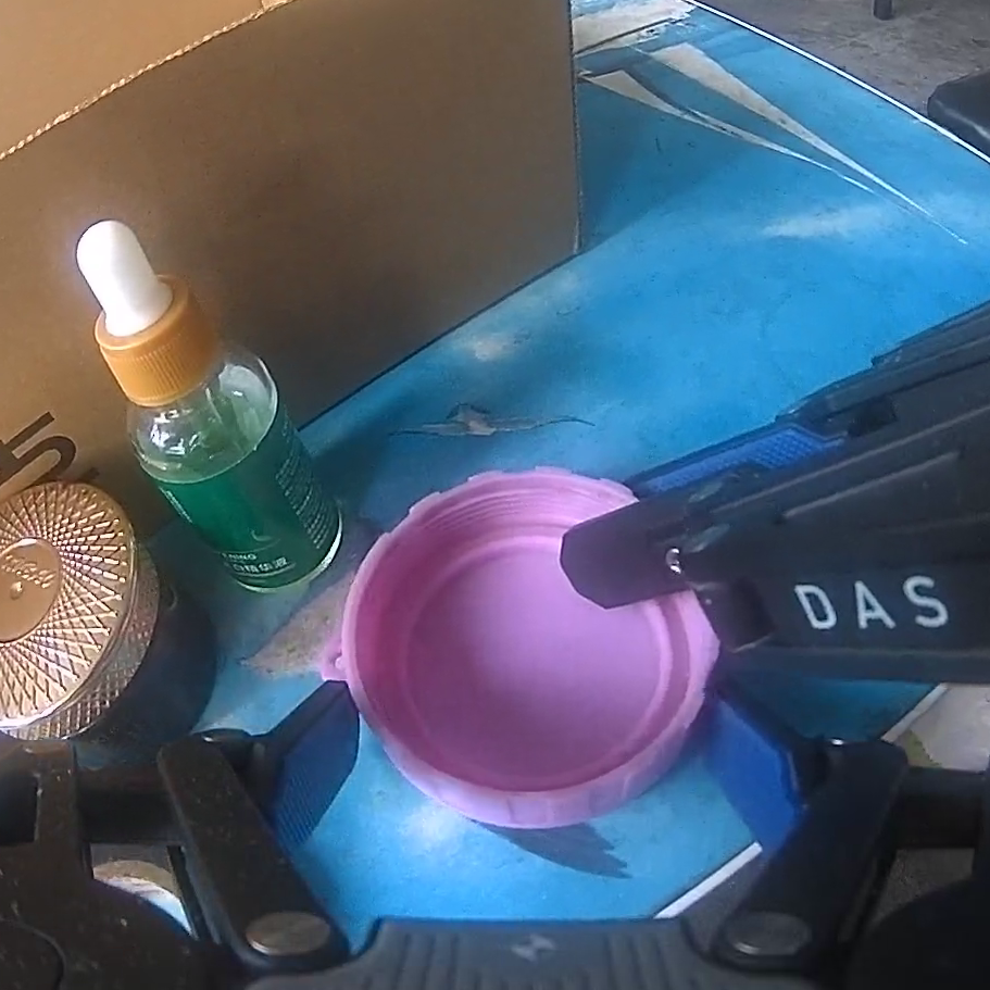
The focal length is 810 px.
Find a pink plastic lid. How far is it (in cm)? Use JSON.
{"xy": [523, 668], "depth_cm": 15.7}
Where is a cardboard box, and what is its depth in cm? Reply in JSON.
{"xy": [305, 92], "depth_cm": 14.9}
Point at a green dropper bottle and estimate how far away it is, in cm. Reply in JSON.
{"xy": [230, 461], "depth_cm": 15.1}
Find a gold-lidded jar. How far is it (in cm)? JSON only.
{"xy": [34, 604], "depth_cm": 14.2}
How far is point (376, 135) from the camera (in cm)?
16.8
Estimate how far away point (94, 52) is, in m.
0.272
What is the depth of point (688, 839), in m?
0.151
